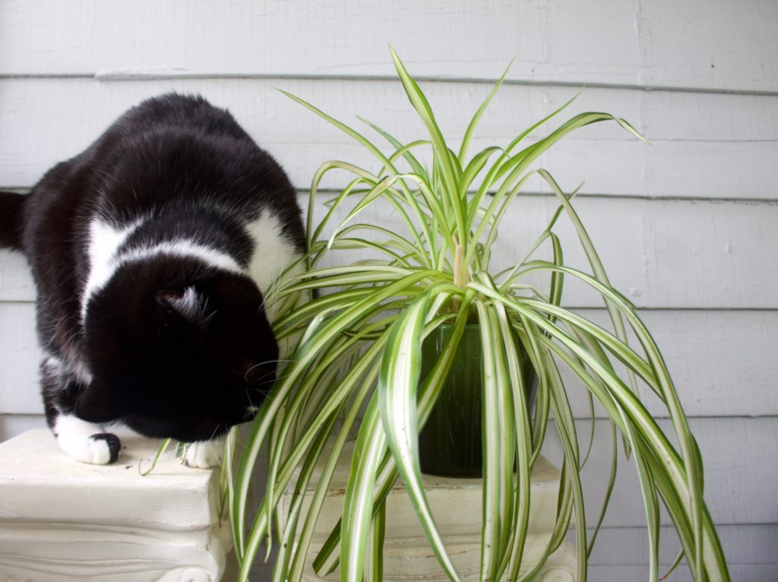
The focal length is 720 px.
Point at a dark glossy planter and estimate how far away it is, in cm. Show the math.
Position in the image: (459, 407)
Endpoints: (448, 476), (470, 326)
Apparent span = √((470 - 448)² + (476 - 326)²) = 152 px
True span ≈ 12.5 cm
Distance from the camera = focal length · true span / apparent span = 720 · 12.5 / 152 = 59.2 cm
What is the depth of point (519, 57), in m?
0.794
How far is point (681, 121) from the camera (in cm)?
80.2
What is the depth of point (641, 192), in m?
0.796
